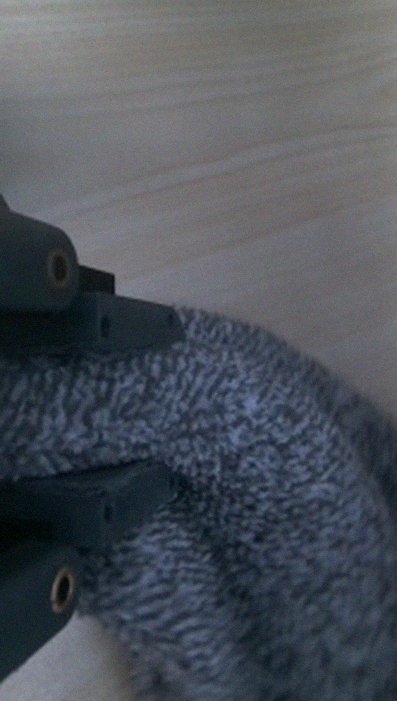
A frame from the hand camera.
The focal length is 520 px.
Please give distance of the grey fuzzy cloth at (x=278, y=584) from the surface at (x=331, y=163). about 143 mm
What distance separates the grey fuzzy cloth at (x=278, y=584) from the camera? about 91 mm
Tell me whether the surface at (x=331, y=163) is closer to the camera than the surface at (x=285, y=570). nope
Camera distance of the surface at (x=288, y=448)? about 93 mm
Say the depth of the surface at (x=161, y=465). about 88 mm
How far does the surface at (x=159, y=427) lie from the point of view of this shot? about 87 mm
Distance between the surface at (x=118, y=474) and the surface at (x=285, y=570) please about 35 mm
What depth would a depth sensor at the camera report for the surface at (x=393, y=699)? about 96 mm
